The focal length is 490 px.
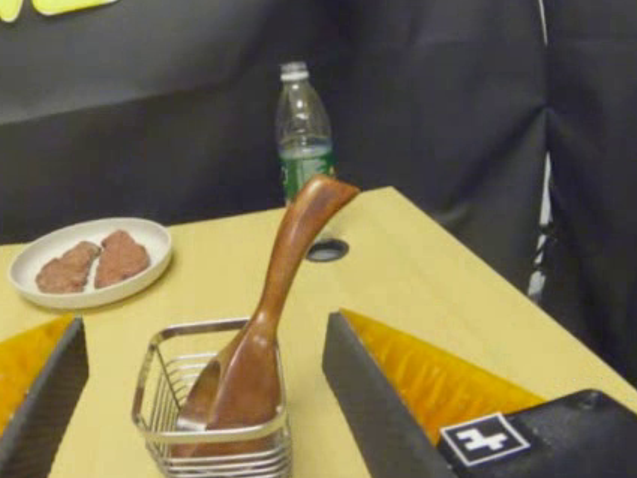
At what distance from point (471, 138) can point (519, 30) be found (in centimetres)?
24.8

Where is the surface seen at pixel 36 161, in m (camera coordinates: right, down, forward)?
(-0.437, -0.125, 0.648)

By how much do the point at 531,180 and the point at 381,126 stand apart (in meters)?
0.37

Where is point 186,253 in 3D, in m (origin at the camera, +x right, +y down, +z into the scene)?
(-0.161, 0.024, 0.583)

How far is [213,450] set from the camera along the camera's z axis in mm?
214

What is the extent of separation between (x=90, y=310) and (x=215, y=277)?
141 millimetres

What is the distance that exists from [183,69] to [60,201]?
12.35 inches

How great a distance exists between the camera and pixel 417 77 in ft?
2.50

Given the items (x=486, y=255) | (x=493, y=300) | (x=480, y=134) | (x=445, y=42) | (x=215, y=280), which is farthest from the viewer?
(x=486, y=255)

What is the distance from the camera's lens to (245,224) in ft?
2.15

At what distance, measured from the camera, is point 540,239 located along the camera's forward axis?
3.254 ft

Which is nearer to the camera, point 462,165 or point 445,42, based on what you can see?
point 445,42

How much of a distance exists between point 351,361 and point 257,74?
2.127ft

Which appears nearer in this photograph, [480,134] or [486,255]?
[480,134]

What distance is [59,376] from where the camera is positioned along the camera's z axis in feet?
0.38

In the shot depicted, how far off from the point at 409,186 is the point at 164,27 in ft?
1.71

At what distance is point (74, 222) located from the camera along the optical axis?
2.324 ft

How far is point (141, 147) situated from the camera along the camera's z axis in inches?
27.09

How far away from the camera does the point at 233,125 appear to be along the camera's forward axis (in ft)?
2.34

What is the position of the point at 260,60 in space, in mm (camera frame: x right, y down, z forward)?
(-83, -307, 683)

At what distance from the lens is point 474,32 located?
747mm

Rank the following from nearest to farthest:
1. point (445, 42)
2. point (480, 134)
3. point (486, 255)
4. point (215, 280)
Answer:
point (215, 280), point (445, 42), point (480, 134), point (486, 255)
